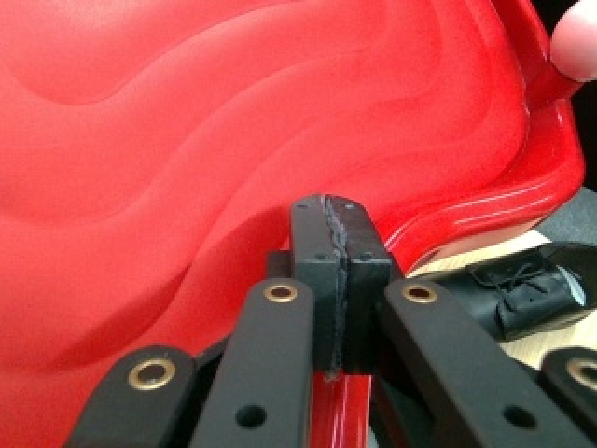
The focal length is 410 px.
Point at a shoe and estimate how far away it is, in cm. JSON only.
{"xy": [528, 292], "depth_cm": 38.8}
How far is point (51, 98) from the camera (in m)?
0.085
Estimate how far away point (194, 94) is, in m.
0.101
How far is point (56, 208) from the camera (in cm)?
8.3
